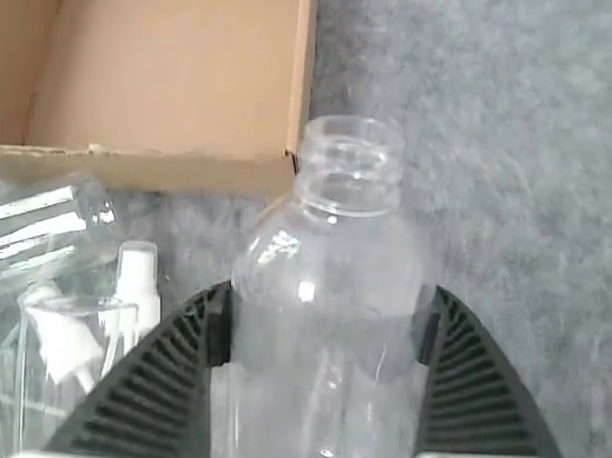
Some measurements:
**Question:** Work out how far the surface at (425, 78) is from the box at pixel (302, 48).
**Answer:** Approx. 8.4 centimeters.

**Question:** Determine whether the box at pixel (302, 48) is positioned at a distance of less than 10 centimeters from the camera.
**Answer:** No.

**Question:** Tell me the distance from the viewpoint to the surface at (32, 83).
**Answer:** Approx. 29.2 centimeters.

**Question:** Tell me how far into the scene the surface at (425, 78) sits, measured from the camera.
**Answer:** Approx. 28.7 centimeters.

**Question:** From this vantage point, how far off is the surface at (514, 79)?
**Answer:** Approx. 28.3 centimeters.

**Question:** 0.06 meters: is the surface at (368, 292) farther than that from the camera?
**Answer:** Yes.

